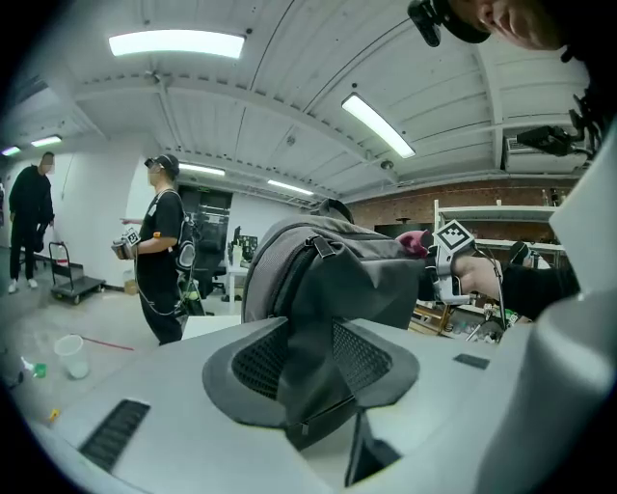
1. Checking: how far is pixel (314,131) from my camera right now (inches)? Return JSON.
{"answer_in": 69.1}
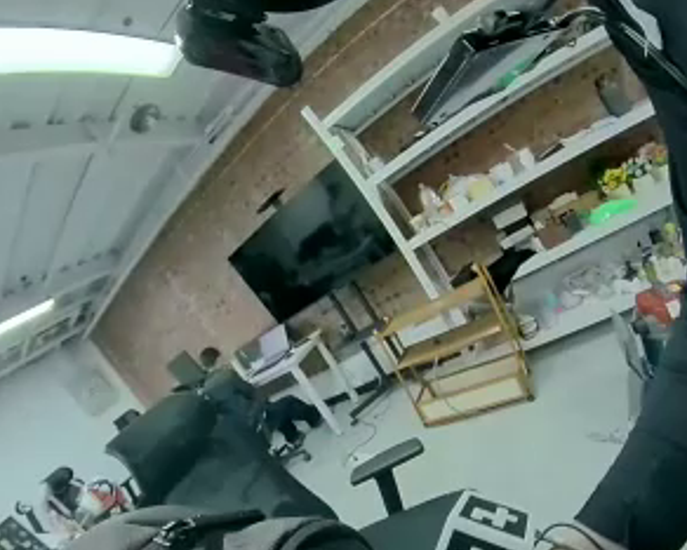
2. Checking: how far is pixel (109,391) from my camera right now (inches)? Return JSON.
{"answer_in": 163.3}
